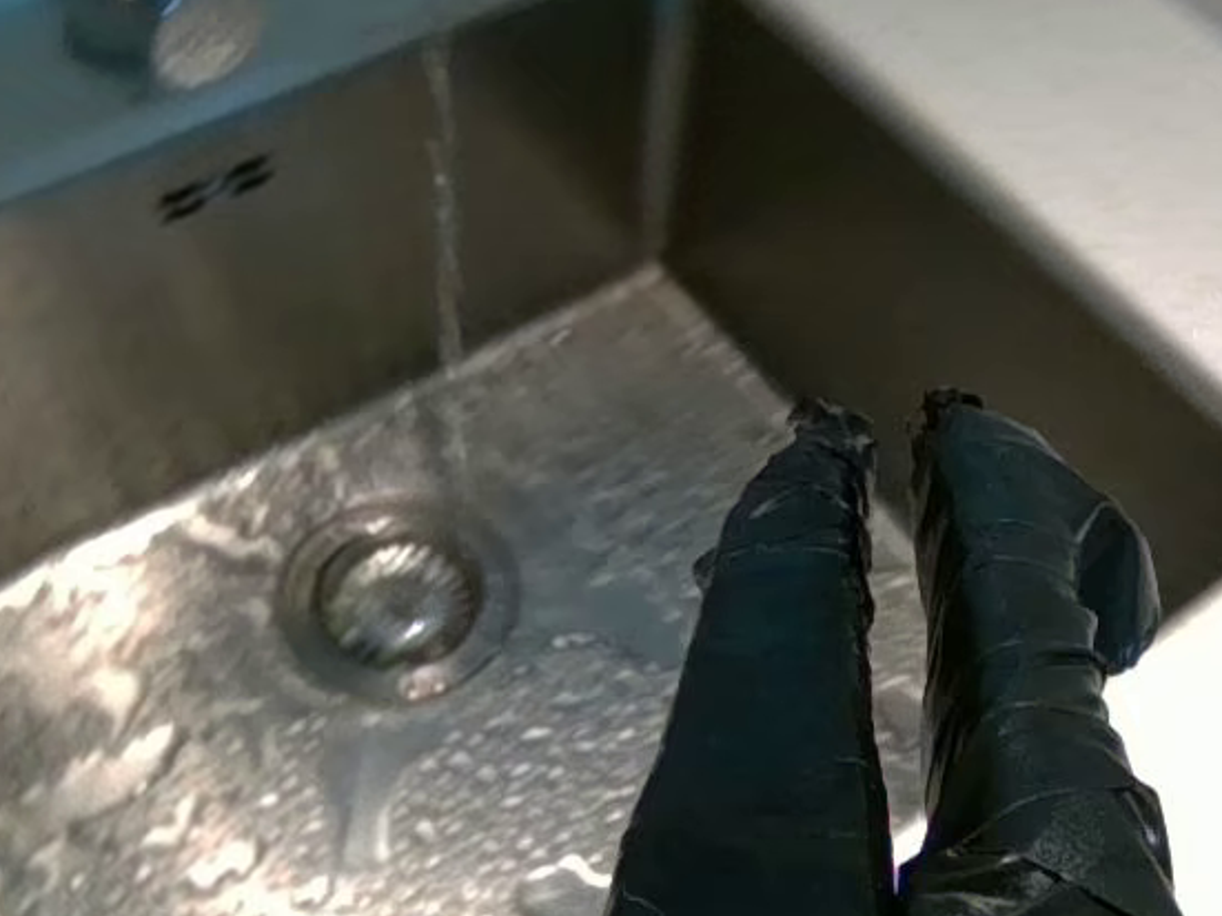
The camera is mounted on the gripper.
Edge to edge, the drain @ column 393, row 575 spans 11.0 centimeters.
